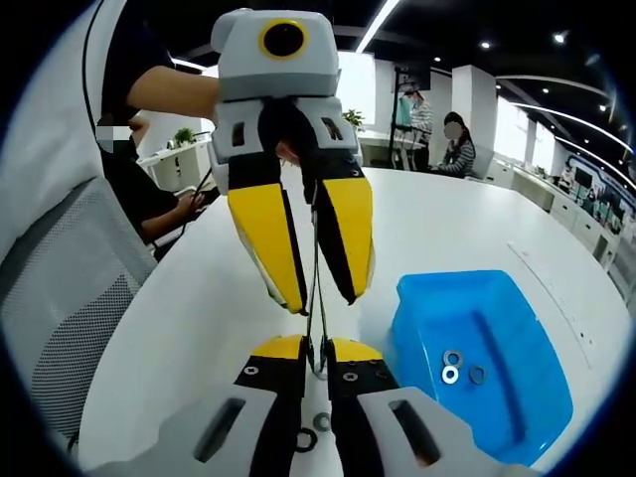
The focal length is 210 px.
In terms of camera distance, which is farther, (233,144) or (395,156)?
(395,156)

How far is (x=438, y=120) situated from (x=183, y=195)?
4.76 meters

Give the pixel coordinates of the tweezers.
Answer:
[316,267]

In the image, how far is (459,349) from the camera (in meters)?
0.13

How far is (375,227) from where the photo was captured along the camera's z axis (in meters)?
0.31

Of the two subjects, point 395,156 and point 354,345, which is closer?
point 354,345

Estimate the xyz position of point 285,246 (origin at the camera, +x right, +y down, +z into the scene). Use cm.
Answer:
(-1.1, 0.1, 6.8)

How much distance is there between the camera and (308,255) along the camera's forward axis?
250 mm

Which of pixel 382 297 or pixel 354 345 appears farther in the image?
pixel 382 297

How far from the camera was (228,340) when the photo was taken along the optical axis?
0.15 metres

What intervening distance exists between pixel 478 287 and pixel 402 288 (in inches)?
3.43

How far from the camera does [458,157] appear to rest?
154.1 cm

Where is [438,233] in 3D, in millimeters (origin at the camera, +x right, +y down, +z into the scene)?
(192, -16, 299)

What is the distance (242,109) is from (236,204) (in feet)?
0.24

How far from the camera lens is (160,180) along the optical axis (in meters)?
2.56

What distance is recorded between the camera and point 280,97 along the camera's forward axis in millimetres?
110

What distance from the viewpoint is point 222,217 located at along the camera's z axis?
338mm

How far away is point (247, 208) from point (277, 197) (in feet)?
0.04
